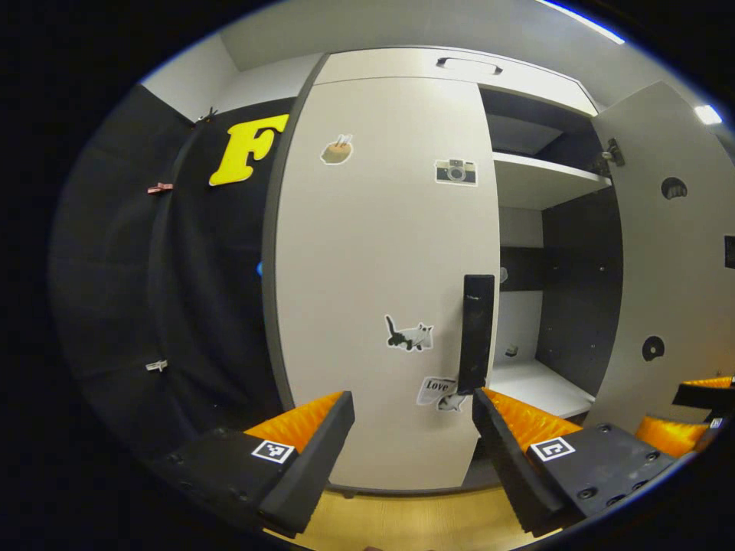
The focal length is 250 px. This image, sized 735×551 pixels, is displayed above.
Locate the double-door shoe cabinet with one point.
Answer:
(458, 65)

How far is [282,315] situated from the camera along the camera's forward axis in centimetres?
27.2

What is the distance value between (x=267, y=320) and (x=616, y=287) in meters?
0.505

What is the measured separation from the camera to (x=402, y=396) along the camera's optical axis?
0.836 feet

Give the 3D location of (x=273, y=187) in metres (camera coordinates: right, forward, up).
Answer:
(-0.119, 0.269, 0.121)

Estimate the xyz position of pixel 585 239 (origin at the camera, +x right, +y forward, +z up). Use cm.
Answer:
(39.8, 31.7, 8.0)

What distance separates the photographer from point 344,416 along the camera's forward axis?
0.405ft

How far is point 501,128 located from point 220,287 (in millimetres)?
880

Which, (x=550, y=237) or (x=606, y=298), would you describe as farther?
(x=550, y=237)

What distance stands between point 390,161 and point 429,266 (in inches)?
5.58

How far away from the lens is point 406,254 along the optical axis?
246 millimetres

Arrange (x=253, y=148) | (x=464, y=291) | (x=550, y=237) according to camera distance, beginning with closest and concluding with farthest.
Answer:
(x=464, y=291) → (x=550, y=237) → (x=253, y=148)

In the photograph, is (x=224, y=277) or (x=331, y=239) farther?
(x=224, y=277)

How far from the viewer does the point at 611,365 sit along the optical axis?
20.7cm

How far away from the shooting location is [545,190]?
1.119 feet

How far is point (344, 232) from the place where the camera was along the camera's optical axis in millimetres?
256

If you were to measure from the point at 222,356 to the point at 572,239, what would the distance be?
104.6cm

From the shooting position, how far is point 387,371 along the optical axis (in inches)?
10.06
